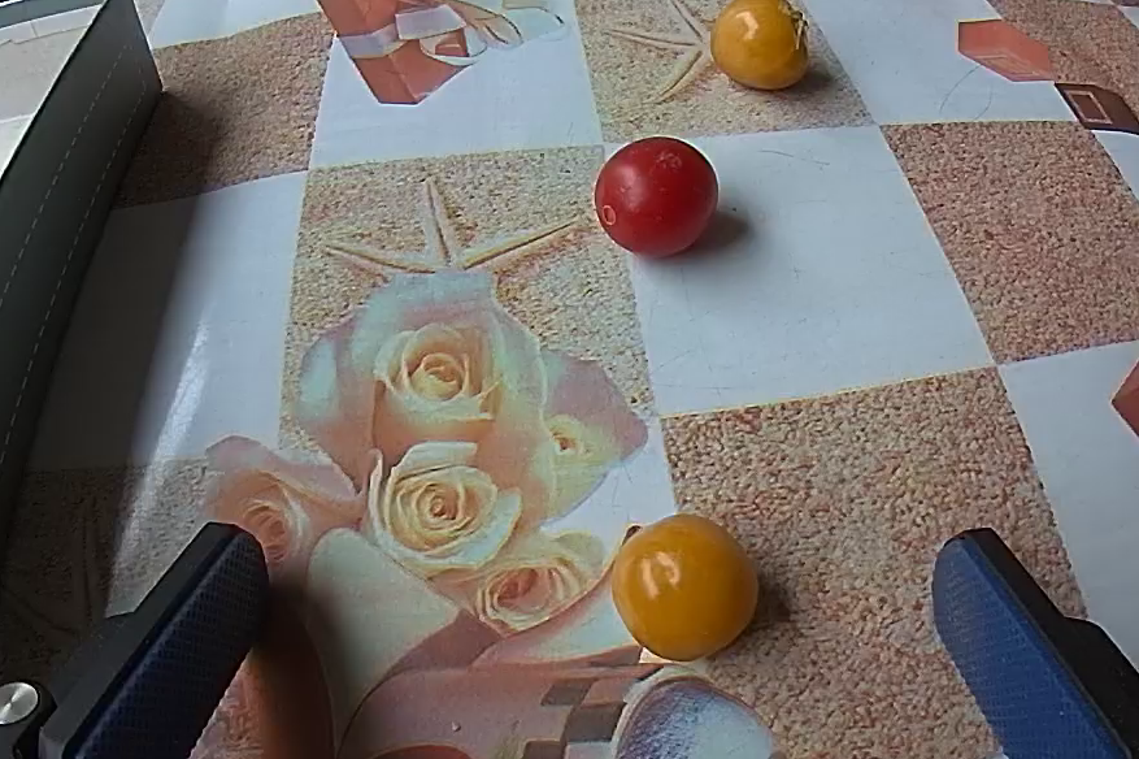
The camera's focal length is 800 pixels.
The true width of the red cherry tomato at (x=659, y=192) is 22 millimetres.
The true width of the yellow cherry tomato at (x=681, y=573) is 19 millimetres.
Between the yellow cherry tomato at (x=681, y=573) and the red cherry tomato at (x=659, y=192), the one that lies farther from the camera is the red cherry tomato.
